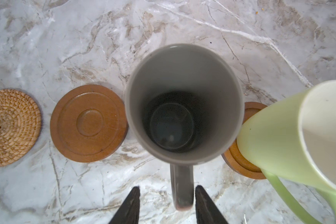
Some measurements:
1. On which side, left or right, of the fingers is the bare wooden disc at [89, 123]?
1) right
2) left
2
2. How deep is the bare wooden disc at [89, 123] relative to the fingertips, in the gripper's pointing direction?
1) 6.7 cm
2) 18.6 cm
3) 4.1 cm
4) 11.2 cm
4
